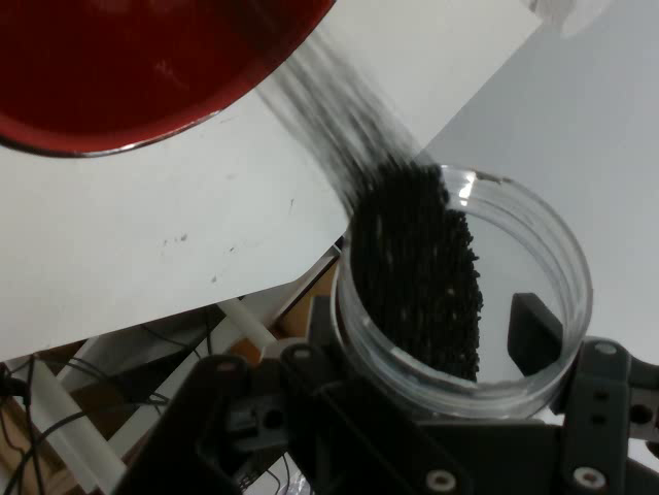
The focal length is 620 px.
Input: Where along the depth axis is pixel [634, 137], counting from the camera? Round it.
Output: 36 inches
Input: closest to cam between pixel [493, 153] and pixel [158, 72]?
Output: Pixel [158, 72]
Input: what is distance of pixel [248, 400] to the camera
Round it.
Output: 5 inches
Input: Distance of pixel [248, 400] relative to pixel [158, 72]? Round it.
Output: 5 inches
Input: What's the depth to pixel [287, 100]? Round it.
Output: 16 inches
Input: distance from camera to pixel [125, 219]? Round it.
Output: 15 inches
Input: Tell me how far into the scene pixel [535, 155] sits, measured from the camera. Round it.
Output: 40 inches
